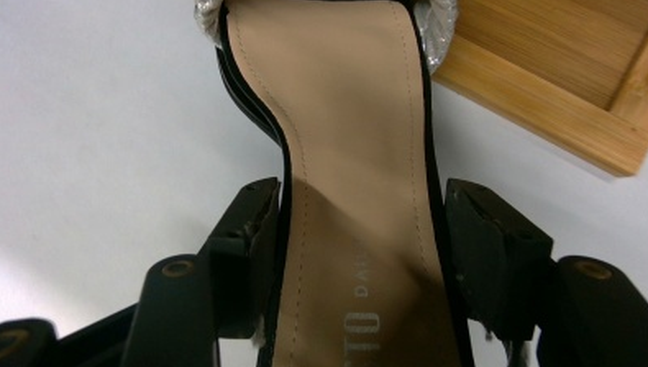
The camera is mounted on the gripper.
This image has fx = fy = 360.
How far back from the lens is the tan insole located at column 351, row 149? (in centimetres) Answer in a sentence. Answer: In camera coordinates, the tan insole located at column 351, row 149 has a depth of 9.6 cm.
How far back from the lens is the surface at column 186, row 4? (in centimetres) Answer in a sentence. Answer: In camera coordinates, the surface at column 186, row 4 has a depth of 18.1 cm.
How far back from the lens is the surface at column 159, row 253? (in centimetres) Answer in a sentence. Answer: In camera coordinates, the surface at column 159, row 253 has a depth of 16.8 cm.
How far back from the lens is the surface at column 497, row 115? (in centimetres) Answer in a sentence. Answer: In camera coordinates, the surface at column 497, row 115 has a depth of 16.3 cm.
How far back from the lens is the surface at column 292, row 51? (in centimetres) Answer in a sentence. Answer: In camera coordinates, the surface at column 292, row 51 has a depth of 11.2 cm.
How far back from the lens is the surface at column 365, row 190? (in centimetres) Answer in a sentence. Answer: In camera coordinates, the surface at column 365, row 190 has a depth of 9.2 cm.
